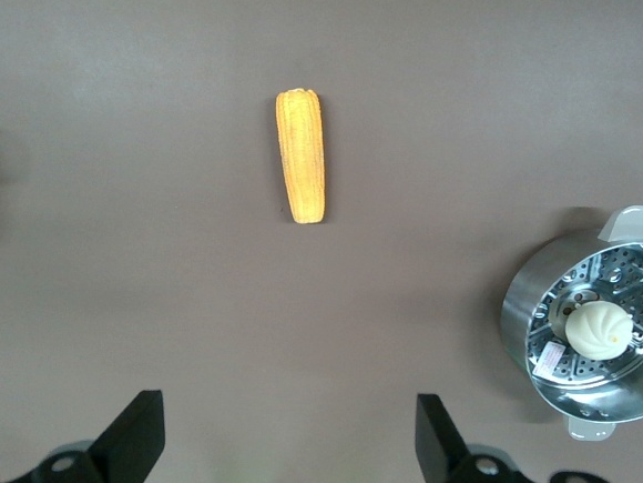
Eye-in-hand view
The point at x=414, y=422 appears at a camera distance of 62.8 centimetres.
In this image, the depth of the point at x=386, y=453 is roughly 64.0 centimetres.
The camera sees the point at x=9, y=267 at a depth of 56.5 centimetres.
